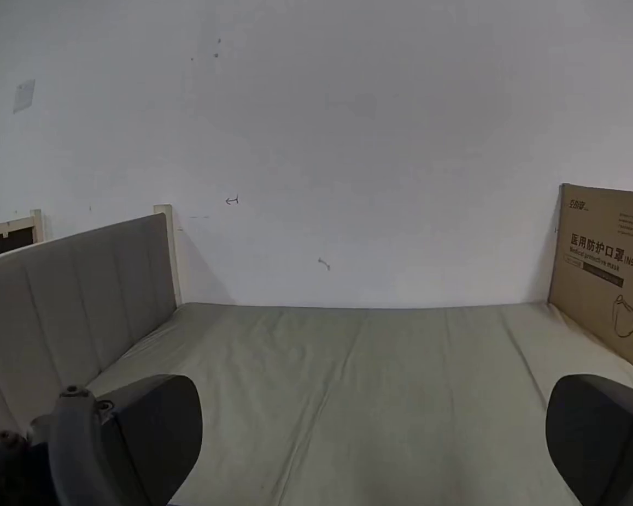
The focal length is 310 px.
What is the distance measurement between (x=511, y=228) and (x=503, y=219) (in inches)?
1.94

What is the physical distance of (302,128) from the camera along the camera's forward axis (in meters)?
1.001

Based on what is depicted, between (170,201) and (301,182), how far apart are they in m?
0.523

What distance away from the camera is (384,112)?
37.52 inches

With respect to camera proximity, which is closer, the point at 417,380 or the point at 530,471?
the point at 530,471

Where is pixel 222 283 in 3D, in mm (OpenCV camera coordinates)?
(-365, 117, 1173)

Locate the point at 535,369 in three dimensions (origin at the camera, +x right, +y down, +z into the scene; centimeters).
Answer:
(54.8, 31.5, 62.8)

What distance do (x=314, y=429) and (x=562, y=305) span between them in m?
1.029

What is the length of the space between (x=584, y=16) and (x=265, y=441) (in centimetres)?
183.1

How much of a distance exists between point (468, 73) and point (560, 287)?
2.947 ft

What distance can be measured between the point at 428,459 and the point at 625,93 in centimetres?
159.5

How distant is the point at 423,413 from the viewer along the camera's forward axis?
1.839ft

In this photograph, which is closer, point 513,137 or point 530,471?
point 530,471

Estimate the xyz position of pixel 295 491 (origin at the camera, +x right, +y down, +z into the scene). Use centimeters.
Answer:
(-5.1, 37.8, 40.4)

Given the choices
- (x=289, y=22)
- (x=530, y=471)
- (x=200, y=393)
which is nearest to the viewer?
(x=530, y=471)

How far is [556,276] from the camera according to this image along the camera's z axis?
984 mm

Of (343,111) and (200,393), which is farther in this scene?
(343,111)

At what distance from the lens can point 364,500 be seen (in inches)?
14.89

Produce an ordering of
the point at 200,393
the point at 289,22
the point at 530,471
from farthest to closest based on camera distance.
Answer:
the point at 289,22, the point at 200,393, the point at 530,471

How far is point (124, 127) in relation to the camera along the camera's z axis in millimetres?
1073

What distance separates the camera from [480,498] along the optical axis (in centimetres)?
33.7

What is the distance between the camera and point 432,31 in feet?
2.799

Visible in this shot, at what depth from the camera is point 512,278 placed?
1.039 metres
